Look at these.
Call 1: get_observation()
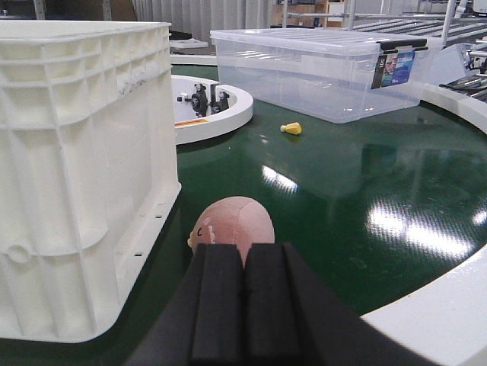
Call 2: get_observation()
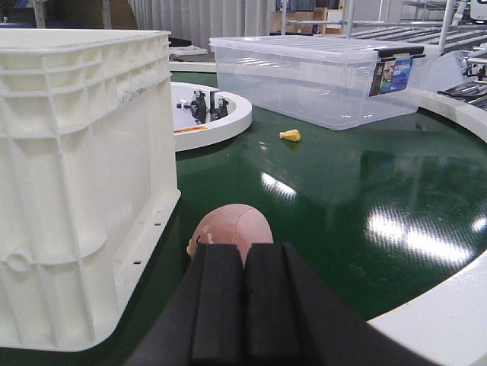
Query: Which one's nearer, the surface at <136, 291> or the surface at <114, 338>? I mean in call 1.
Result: The surface at <114, 338>
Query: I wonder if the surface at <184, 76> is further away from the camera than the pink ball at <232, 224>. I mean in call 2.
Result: Yes
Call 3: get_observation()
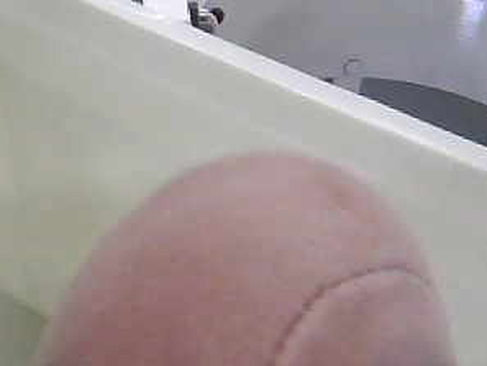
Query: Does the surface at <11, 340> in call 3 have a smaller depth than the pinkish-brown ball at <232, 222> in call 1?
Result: No
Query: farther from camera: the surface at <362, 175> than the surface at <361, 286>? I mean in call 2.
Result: Yes
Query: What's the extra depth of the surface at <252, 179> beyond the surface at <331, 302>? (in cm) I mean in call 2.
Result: 52.5 centimetres
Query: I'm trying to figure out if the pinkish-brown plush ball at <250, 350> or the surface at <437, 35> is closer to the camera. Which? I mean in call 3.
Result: The pinkish-brown plush ball at <250, 350>
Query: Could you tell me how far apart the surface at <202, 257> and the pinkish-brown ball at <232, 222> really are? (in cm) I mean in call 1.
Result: 24.2 centimetres
